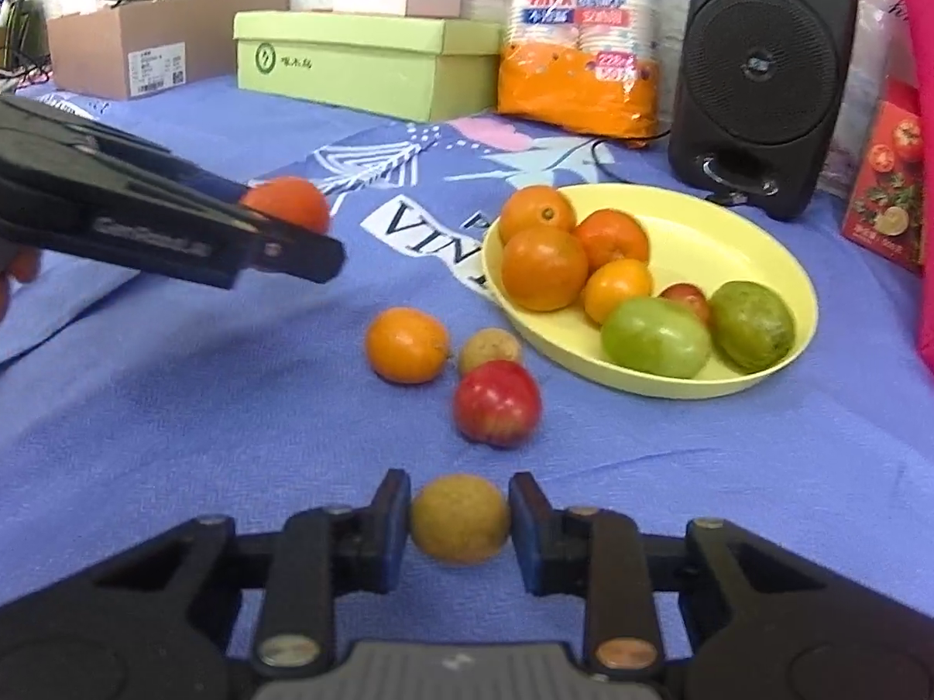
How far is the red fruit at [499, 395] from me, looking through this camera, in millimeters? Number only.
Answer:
200
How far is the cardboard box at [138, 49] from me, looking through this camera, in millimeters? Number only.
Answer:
537
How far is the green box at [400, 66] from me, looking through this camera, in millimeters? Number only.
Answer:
458
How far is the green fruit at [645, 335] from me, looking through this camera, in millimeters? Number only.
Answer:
228
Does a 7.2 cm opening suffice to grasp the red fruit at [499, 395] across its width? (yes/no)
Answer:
yes
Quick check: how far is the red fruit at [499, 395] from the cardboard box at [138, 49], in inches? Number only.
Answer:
24.8
